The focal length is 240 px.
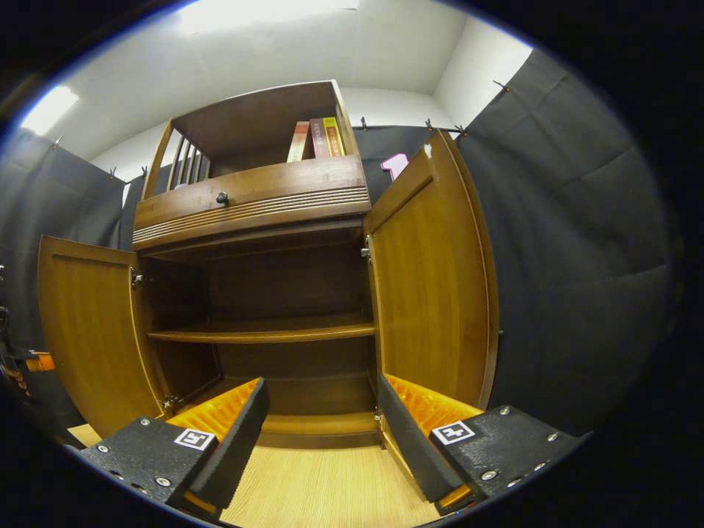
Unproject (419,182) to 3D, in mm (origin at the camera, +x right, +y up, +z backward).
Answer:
(71, 94, -223)

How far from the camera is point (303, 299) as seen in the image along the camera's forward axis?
808mm

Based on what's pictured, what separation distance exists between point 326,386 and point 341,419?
249 millimetres

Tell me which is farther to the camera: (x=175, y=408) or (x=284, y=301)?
(x=284, y=301)

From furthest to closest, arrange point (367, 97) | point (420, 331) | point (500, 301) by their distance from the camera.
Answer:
point (367, 97), point (500, 301), point (420, 331)

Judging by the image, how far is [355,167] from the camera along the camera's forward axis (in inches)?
18.12

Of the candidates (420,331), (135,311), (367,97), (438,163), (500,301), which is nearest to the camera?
(438,163)

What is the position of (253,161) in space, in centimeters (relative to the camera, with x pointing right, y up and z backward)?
(-40.9, 51.3, -87.1)

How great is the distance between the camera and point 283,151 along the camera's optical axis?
882mm

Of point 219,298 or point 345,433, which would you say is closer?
point 345,433

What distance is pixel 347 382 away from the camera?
2.559ft

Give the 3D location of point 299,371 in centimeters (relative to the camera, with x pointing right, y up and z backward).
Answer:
(-19.0, -47.5, -81.2)

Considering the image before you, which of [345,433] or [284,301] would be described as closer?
[345,433]

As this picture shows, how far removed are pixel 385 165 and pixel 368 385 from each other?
43.47 inches

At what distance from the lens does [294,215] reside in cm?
42.9

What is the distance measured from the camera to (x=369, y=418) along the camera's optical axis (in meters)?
0.516

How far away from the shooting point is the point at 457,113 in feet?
5.504

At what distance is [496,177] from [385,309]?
3.379ft

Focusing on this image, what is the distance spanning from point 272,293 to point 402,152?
1.025m

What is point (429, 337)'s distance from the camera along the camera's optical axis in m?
0.244

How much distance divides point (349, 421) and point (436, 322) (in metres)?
0.505

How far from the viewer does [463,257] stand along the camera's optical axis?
0.577 ft

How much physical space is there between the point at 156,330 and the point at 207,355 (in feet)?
1.035
